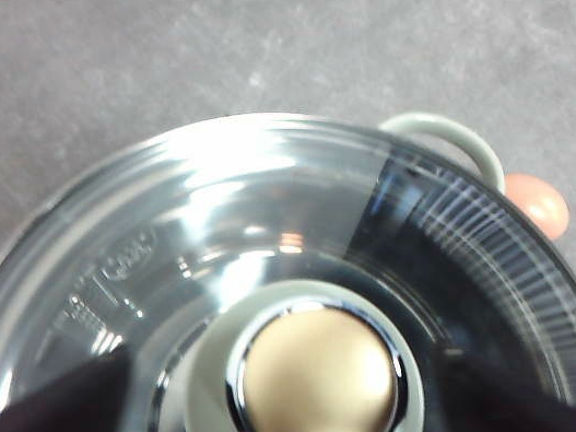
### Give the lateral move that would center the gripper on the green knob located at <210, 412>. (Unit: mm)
left 20

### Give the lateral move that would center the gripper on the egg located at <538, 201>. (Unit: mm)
right 170

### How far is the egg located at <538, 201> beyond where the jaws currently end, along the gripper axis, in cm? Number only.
20.7

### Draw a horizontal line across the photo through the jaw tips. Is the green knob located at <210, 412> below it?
yes

